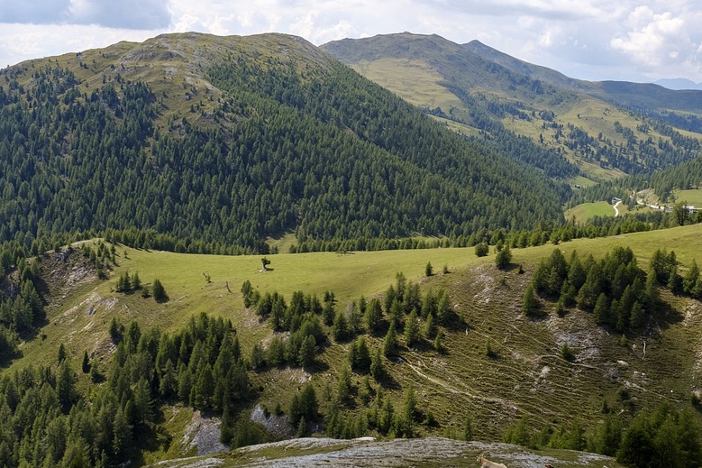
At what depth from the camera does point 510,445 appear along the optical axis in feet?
196

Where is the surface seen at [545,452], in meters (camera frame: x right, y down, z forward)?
(22.51, 25.52, 58.33)

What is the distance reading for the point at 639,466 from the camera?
51311 millimetres

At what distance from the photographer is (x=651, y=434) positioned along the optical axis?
5356 centimetres

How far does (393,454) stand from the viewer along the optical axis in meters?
52.7

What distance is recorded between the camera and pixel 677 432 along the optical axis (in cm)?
5570

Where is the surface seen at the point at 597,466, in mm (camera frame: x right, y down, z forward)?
(25347, 24271, 51274)

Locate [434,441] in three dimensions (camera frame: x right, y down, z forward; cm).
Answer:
(982, 2415, 5984)

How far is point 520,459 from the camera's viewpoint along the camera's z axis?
51.7 m

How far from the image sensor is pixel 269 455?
57794mm

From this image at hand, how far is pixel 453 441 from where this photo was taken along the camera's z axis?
59910mm

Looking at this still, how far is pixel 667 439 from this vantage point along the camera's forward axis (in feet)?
168
